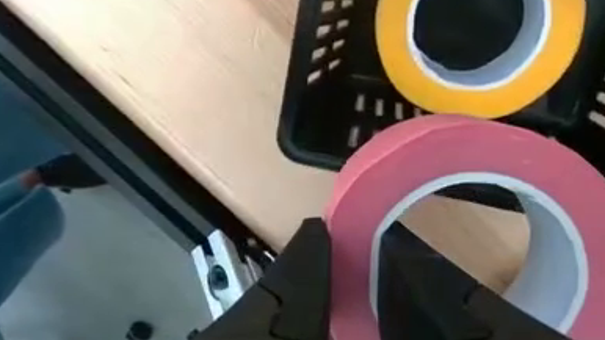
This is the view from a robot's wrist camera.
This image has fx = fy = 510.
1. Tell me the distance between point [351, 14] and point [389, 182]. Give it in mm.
Approximately 91 mm.
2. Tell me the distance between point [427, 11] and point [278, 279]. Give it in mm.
Approximately 128 mm.
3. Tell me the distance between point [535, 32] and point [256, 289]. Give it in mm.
Approximately 125 mm.
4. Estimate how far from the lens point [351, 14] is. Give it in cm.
Somewhere near 17.3 cm.
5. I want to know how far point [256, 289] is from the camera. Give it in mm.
Approximately 74 mm.
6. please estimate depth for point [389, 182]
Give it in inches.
That's 4.0 in.
